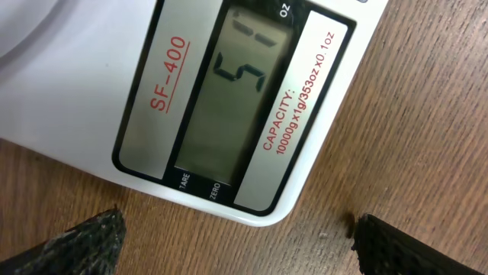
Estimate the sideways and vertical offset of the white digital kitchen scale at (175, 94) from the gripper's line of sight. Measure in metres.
0.020 left / 0.051 up
